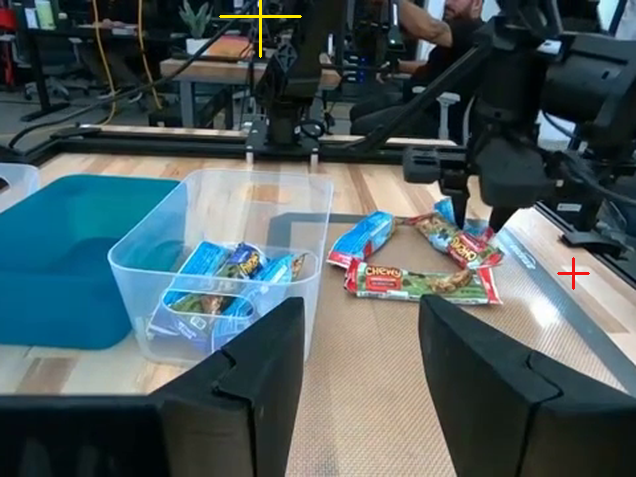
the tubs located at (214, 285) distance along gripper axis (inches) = 5.5
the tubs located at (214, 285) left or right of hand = left
